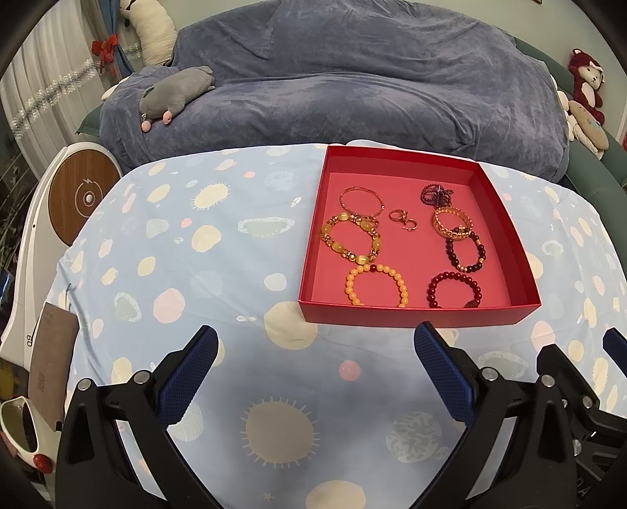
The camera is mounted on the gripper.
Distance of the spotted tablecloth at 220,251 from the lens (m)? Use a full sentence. Measured from the camera, the spotted tablecloth at 220,251 is 0.285 metres away.
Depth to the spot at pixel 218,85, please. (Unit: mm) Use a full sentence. The spot at pixel 218,85 is at a depth of 1001 millimetres.
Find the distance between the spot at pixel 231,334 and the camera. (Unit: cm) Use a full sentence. The estimated depth of the spot at pixel 231,334 from the camera is 22.1 centimetres.
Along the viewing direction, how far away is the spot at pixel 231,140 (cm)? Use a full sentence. From where the picture was taken, the spot at pixel 231,140 is about 78.7 centimetres away.
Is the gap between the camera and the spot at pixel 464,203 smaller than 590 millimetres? yes
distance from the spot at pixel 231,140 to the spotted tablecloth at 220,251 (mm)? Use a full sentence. The real-world distance between the spot at pixel 231,140 and the spotted tablecloth at 220,251 is approximately 681 millimetres.
